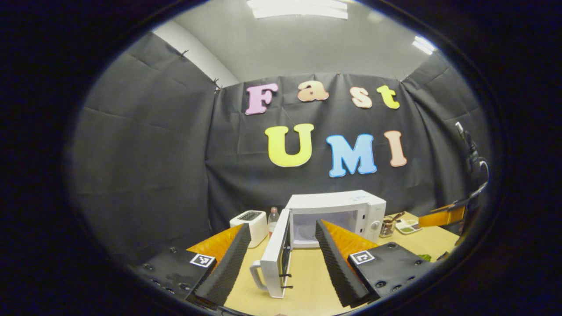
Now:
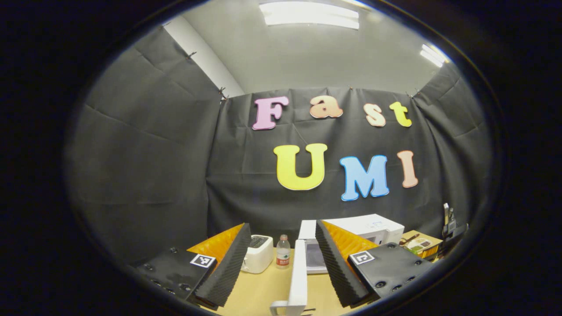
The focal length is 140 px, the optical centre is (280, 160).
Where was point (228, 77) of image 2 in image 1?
[221, 68]
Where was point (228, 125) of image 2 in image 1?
[223, 112]
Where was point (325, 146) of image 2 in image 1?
[311, 126]
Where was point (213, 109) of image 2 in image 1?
[208, 98]
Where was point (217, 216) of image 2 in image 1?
[217, 196]
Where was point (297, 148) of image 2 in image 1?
[286, 129]
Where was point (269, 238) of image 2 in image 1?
[263, 213]
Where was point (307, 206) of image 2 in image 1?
[297, 182]
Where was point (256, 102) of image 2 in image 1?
[248, 89]
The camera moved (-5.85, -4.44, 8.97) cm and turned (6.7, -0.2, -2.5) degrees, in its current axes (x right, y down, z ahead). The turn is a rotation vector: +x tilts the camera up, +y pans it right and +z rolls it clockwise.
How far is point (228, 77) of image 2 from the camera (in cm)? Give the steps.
Same point in image 1: (221, 68)
Lens distortion: too large to triangulate
Depth by eye: about 199.9 cm
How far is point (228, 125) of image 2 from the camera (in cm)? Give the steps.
Same point in image 1: (223, 112)
Lens distortion: too large to triangulate
Depth by eye: about 109.8 cm
